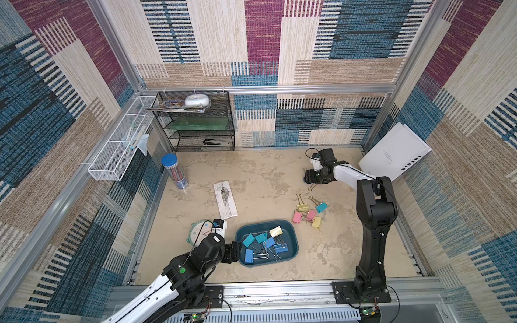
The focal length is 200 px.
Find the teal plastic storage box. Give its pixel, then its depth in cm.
(261, 242), 85.7 cm
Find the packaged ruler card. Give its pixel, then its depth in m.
(227, 209), 0.972 m
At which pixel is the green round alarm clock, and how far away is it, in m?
(198, 230), 0.891 m
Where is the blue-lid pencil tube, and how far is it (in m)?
(170, 161), 0.915 m
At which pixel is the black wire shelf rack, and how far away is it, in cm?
(194, 121), 105.9 cm
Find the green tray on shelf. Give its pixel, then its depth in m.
(215, 122), 1.079 m
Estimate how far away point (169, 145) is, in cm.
116.0
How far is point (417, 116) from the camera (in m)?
0.857
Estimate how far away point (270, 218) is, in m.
0.952
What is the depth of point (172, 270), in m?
0.550
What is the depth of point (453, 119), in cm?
69.7
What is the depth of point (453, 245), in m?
0.715
